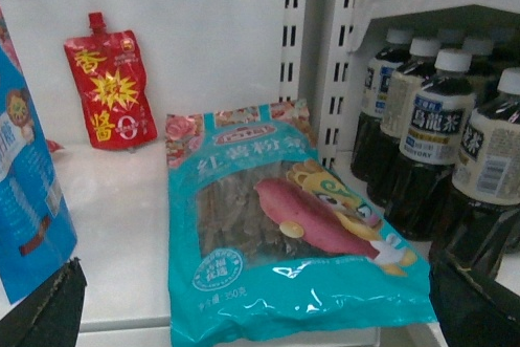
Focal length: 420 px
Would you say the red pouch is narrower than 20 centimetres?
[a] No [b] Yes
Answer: b
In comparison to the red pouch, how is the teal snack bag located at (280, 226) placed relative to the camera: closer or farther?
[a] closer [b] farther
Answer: a
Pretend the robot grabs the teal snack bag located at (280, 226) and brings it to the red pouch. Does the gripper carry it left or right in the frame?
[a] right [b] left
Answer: b
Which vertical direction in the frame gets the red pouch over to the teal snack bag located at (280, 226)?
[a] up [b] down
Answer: b
